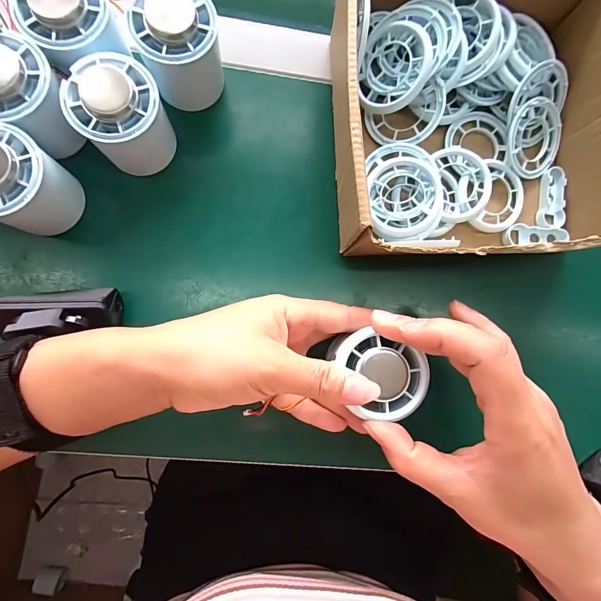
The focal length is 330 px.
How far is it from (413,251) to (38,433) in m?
0.225

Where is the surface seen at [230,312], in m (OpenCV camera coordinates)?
(-0.040, 0.007, 0.191)

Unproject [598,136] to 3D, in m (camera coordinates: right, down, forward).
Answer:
(0.218, -0.120, 0.244)

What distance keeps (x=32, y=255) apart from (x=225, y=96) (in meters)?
0.187

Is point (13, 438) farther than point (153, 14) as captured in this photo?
No

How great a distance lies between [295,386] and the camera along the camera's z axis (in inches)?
6.93

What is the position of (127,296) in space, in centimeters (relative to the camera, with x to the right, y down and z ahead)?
(-12.5, -0.3, 24.2)

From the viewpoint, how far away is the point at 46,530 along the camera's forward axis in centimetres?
82.9

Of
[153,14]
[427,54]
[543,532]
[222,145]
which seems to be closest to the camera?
[543,532]

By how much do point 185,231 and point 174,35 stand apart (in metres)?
0.119

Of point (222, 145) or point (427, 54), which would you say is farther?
point (222, 145)

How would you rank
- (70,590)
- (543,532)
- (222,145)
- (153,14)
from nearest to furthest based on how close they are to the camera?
1. (543,532)
2. (153,14)
3. (222,145)
4. (70,590)

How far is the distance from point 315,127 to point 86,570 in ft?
3.767

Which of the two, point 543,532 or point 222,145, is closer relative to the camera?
point 543,532

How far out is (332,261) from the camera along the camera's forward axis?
0.850 ft

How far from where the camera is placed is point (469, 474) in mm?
173

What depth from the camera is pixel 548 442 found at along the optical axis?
155mm

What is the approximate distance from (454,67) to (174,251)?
245 millimetres

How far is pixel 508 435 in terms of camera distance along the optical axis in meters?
0.157

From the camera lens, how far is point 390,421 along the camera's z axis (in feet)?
0.645

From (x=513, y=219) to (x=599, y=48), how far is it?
126 millimetres

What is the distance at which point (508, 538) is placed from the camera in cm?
17.2

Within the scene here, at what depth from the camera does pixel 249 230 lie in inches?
9.96
